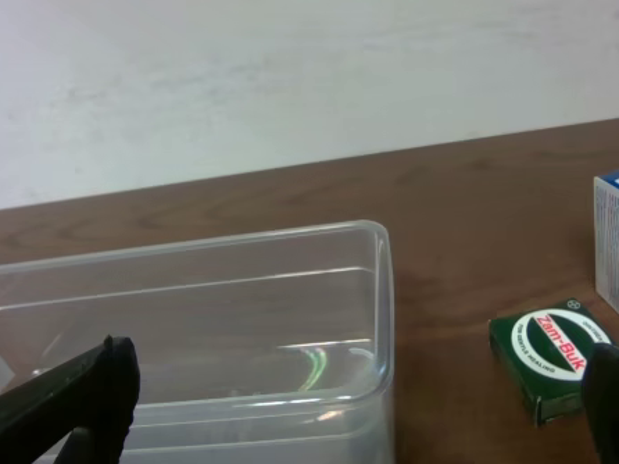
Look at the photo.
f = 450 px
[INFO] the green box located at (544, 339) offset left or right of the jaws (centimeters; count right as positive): +11.1
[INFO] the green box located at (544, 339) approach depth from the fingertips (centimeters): 14.4
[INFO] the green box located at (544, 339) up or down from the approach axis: down
